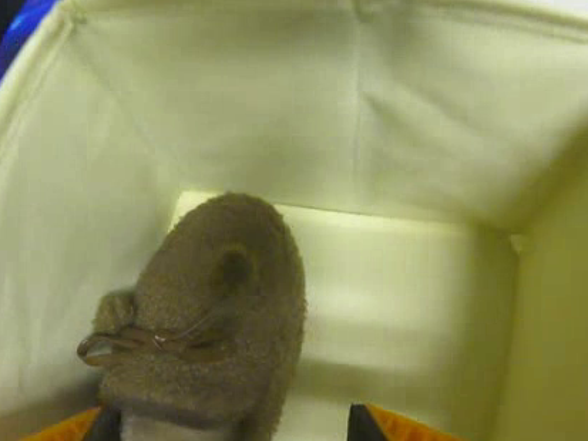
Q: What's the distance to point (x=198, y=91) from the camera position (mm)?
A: 163
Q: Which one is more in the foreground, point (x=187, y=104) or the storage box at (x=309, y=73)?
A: storage box at (x=309, y=73)
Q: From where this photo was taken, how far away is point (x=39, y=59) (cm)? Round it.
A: 12
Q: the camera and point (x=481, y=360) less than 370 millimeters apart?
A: yes
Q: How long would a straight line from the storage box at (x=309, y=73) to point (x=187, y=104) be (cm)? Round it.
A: 5
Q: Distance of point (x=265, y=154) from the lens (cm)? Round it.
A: 20
